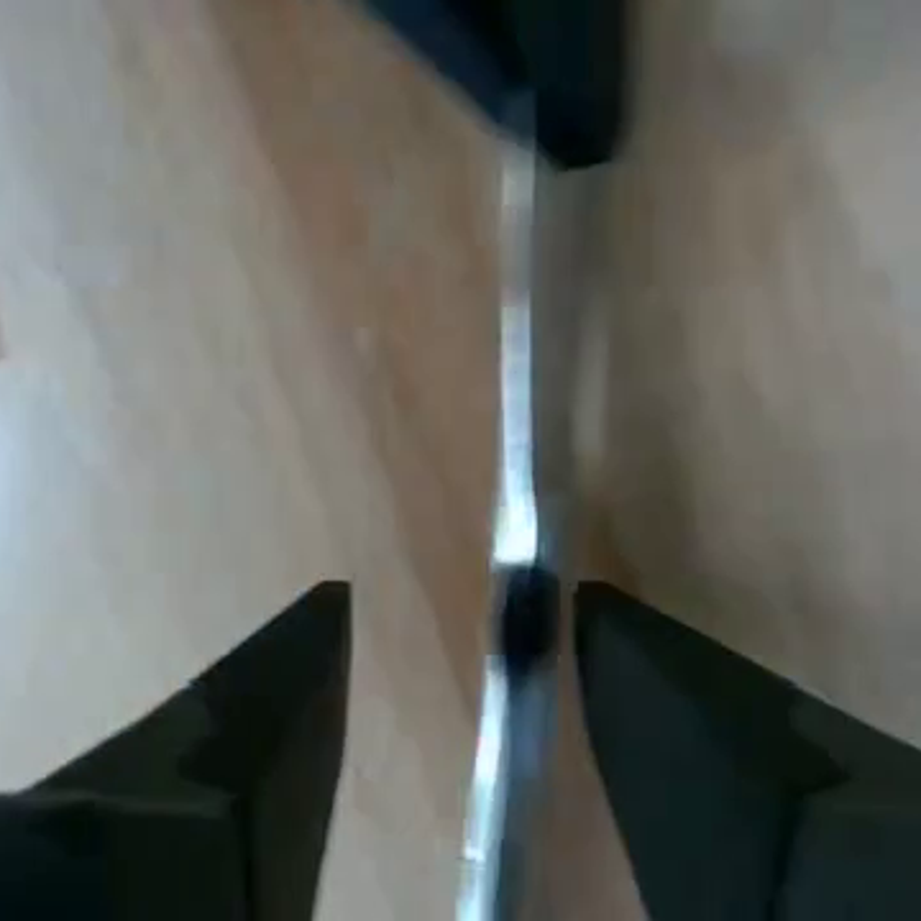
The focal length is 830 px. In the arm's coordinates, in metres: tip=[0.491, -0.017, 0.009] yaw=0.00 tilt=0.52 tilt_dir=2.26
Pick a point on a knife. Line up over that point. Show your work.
Knife: at (520, 408)
Spot straight below the gripper: (492, 605)
Offset right in the image: about 0.004 m
Offset up in the image: about 0.028 m
Image right, in the arm's axes = (cos(yaw), sin(yaw)) = (cos(0.00), sin(0.00)) = (1.000, 0.000)
Image up, in the arm's axes = (-sin(yaw), cos(yaw)) = (0.000, 1.000)
Move = offset right * image right + offset up * image up = 0.004 * (1.000, 0.000) + 0.028 * (0.000, 1.000) = (0.004, 0.028) m
Goal = tip + move = (0.491, -0.017) + (0.004, 0.028) = (0.495, 0.011) m
Length of the move = sqrt(0.004^2 + 0.028^2) = 0.028 m
Lined up before moving (within 0.02 m)? 0.028 >= 0.02, so no
